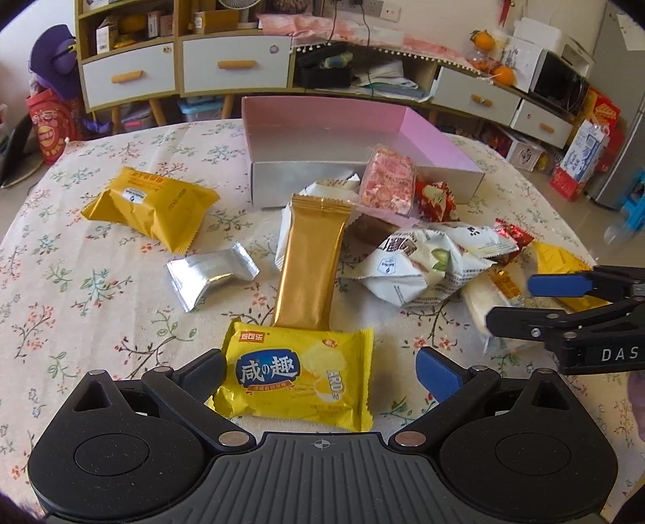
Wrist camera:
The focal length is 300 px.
(1) In terms of distance from the camera, does the pink-lined box at (x=323, y=133) exceed the gold bar at (x=313, y=260)?
Solution: yes
(2) In terms of distance from the camera, does the pink rice bar at (x=389, y=177) exceed pixel (x=341, y=264)?
Solution: no
(3) In terms of distance from the camera, does the yellow cracker pack at (x=294, y=375) exceed pixel (x=275, y=228)?
Solution: no
(4) In terms of distance from the camera, does the silver packet at (x=210, y=274) exceed pixel (x=361, y=94)?
Solution: no
